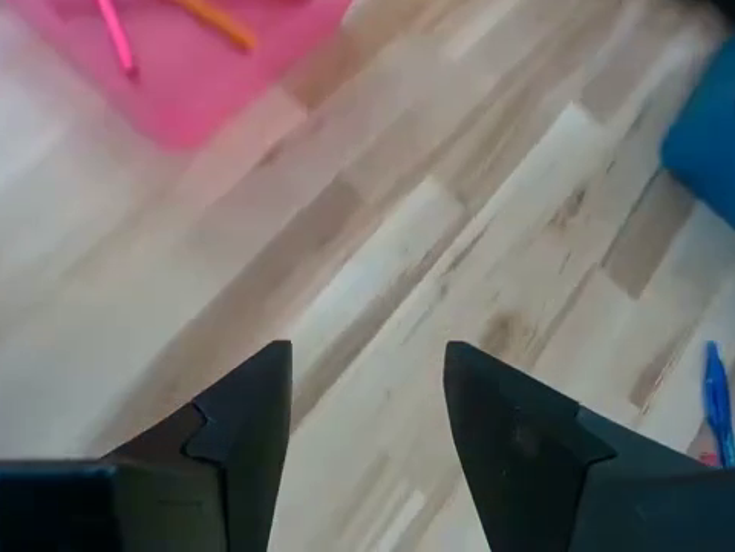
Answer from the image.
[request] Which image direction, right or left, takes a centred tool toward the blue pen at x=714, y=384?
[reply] Right.
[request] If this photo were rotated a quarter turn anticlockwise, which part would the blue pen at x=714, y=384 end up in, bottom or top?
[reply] Top.
